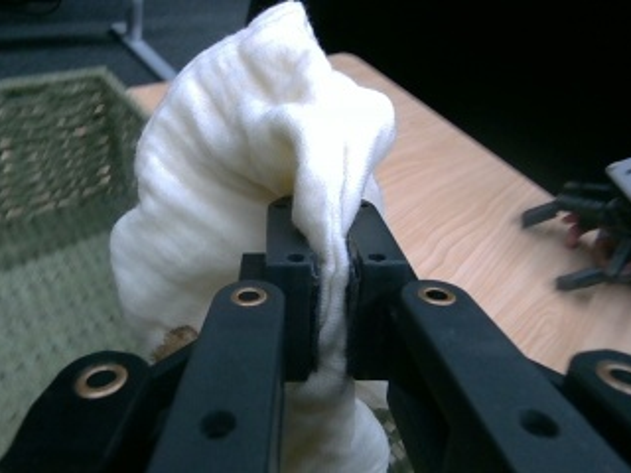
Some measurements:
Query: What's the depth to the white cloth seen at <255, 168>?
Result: 0.112 m
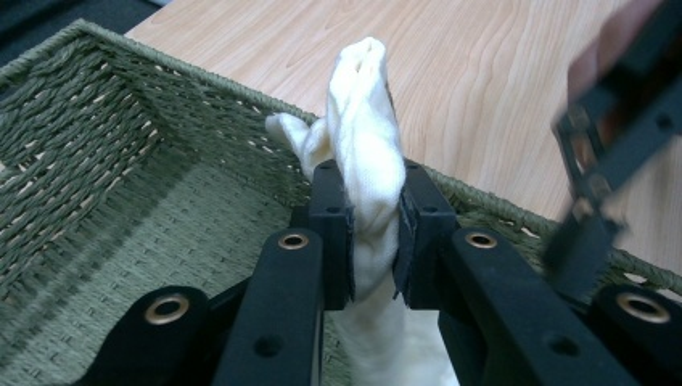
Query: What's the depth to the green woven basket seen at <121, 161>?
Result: 0.270 m
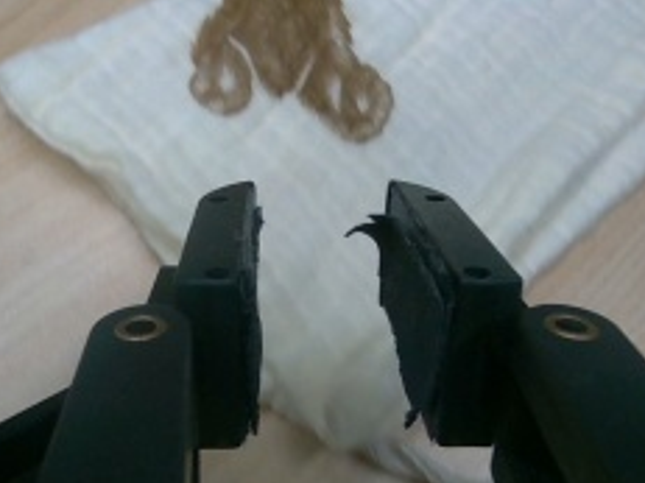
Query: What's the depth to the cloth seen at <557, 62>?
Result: 0.194 m
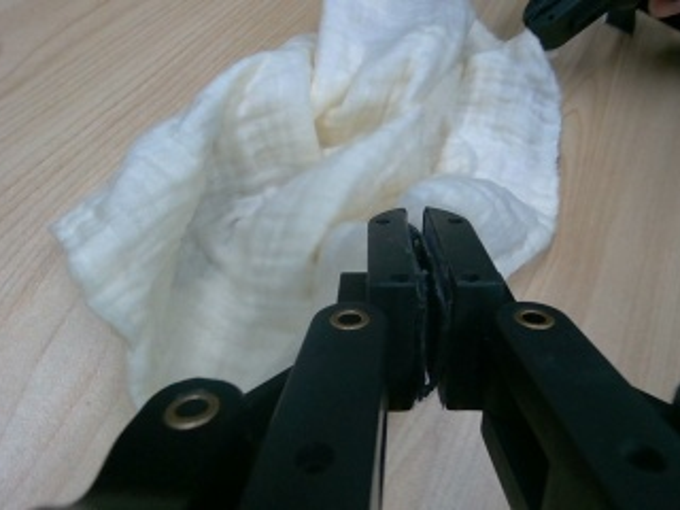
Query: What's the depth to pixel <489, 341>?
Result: 0.075 m
